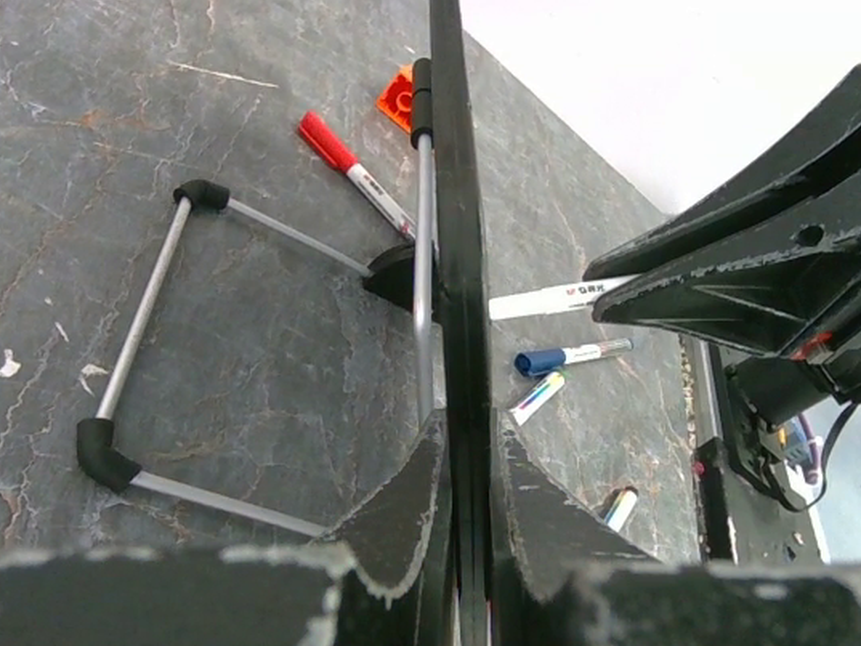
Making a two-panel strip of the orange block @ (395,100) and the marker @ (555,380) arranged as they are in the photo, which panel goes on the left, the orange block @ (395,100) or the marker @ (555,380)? The orange block.
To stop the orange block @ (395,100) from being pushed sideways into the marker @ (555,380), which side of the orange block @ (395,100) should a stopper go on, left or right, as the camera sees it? Right.
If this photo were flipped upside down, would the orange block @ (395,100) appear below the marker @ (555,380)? Yes.
